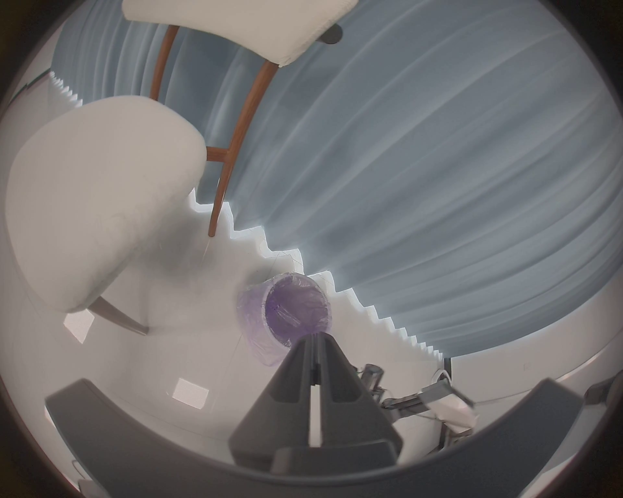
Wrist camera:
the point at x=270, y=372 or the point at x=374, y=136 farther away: the point at x=270, y=372
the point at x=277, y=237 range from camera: 0.670 m
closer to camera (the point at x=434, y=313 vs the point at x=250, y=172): the point at x=250, y=172
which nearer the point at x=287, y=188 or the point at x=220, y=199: the point at x=220, y=199
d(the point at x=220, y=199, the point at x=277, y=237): 0.271 m
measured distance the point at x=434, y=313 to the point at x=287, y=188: 1.057 m
